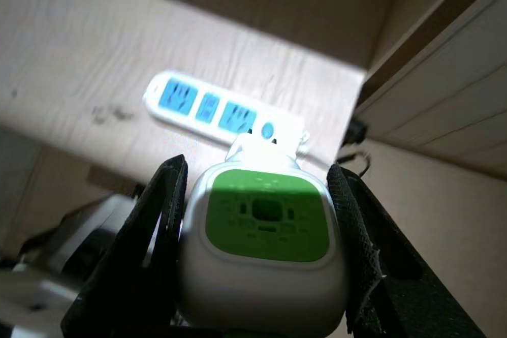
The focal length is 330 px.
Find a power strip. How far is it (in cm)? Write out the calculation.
Position in the image: (218, 109)
Endpoints: (146, 90), (300, 143)
Apparent size = sqrt((300 - 146)^2 + (143 - 90)^2) = 163 px
Physical size ≈ 17.2 cm
Depth = focal length * physical size / apparent size = 330 * 17.2 / 163 = 34.8 cm
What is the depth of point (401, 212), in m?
1.10
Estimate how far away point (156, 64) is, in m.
0.38
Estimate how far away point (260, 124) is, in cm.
33.7
